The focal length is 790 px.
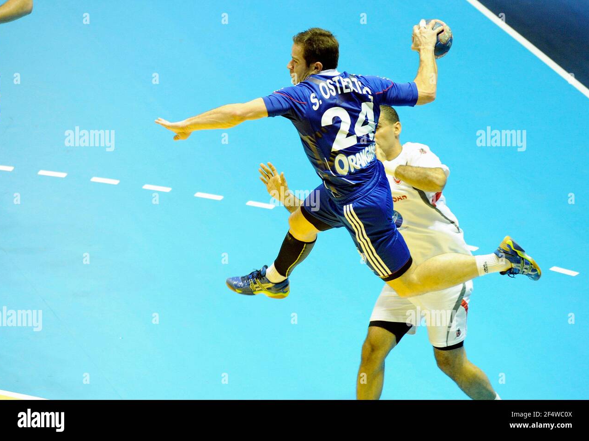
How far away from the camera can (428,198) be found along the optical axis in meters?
6.43

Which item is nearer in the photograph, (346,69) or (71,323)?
(71,323)

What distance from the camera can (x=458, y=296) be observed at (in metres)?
6.46

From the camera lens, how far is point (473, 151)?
10429mm

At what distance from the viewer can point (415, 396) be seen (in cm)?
732

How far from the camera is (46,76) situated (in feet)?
36.7

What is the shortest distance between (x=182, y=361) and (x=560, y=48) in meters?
7.88

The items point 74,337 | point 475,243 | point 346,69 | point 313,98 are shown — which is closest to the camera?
point 313,98

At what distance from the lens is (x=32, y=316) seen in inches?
303

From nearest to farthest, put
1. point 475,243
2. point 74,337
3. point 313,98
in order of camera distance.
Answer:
point 313,98, point 74,337, point 475,243

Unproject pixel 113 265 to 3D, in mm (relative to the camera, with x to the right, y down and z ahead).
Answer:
(-1961, 494, 8532)

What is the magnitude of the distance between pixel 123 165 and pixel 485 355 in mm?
5046

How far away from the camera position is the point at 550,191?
10.0 meters

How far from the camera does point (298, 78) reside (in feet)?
20.1

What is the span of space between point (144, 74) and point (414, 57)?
3.90m

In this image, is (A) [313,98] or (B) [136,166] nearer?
(A) [313,98]

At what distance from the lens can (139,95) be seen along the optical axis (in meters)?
10.9

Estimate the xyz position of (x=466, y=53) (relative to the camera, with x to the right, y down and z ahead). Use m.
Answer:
(2.54, -2.47, 11.59)

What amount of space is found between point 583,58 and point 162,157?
6.46 m

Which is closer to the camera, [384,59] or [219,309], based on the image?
[219,309]

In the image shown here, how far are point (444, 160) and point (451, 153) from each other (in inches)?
8.5

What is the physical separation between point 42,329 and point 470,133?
6.10 m

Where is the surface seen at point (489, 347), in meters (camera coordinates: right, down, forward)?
(1.97, 1.28, 7.93)
